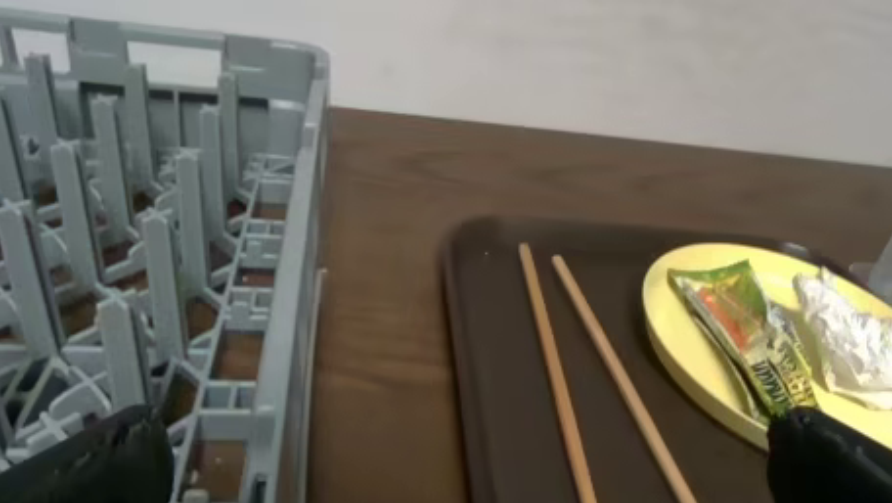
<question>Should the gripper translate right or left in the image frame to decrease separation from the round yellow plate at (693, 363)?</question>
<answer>Right.</answer>
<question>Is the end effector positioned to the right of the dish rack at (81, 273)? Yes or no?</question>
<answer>Yes.</answer>
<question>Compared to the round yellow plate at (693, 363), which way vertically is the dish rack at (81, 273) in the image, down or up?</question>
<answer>Up.</answer>
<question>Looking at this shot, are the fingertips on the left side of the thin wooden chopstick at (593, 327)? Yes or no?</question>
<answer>Yes.</answer>
